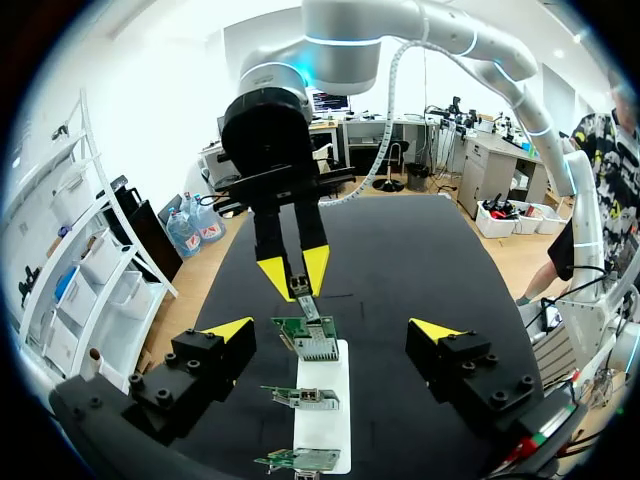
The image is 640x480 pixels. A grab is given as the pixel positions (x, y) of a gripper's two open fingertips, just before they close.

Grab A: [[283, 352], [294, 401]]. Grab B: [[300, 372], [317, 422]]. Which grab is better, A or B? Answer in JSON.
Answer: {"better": "B", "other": "blocked"}

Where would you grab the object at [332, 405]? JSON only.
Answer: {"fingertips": [[301, 420], [306, 373]]}

